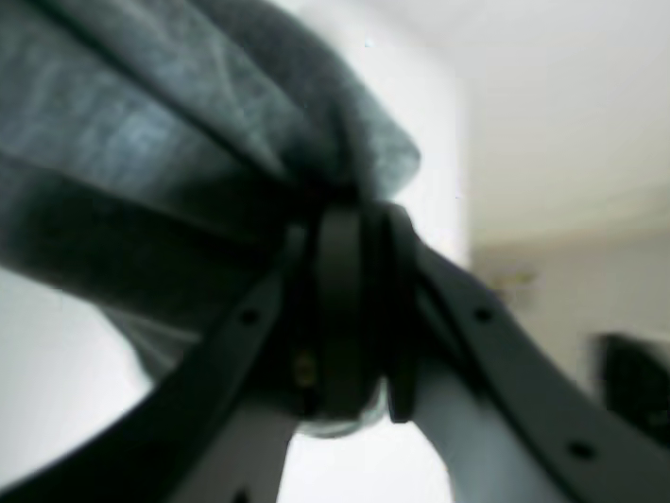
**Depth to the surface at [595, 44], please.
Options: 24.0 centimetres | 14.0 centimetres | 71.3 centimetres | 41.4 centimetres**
71.3 centimetres

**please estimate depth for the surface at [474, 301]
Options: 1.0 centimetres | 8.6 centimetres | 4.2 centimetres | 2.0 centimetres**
8.6 centimetres

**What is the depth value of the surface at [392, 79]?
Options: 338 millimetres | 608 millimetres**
608 millimetres

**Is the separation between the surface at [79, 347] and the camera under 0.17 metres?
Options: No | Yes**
No

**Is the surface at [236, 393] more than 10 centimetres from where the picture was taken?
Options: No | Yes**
No

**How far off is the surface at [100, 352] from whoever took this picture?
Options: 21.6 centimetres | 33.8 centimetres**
33.8 centimetres

